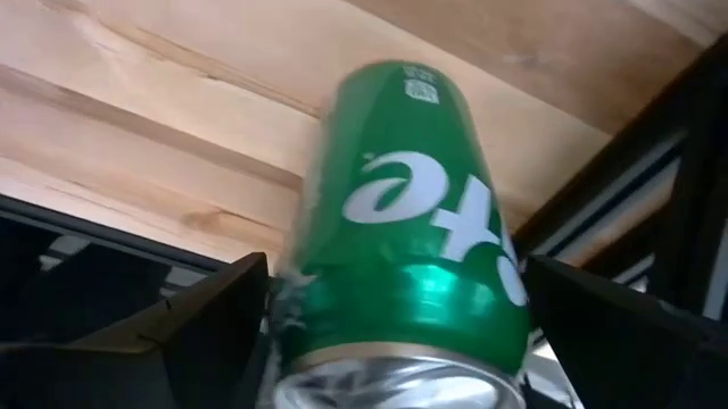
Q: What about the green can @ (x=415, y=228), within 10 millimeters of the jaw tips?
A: No.
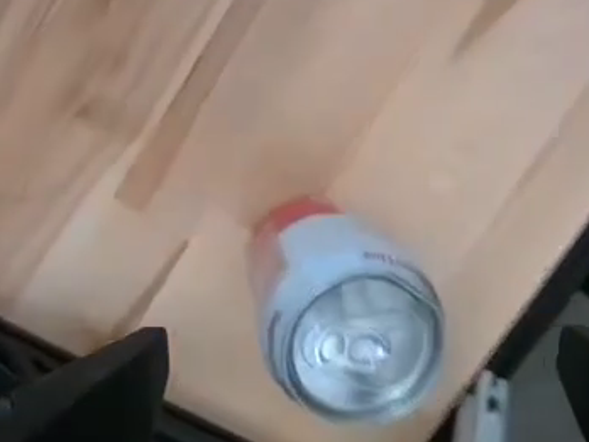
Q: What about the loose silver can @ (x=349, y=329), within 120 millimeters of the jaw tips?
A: Yes.
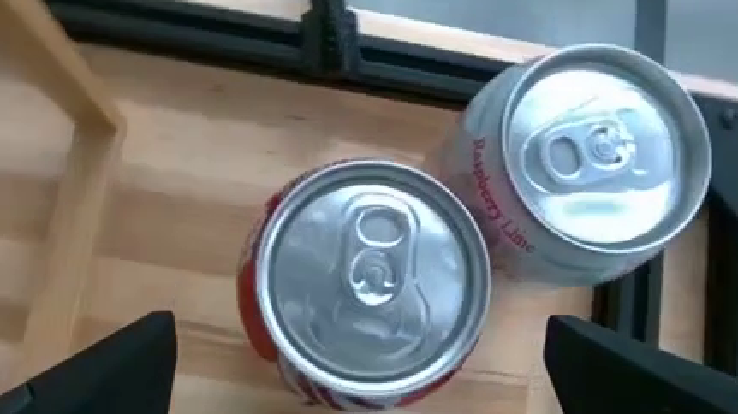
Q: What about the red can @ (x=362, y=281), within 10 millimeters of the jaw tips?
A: No.
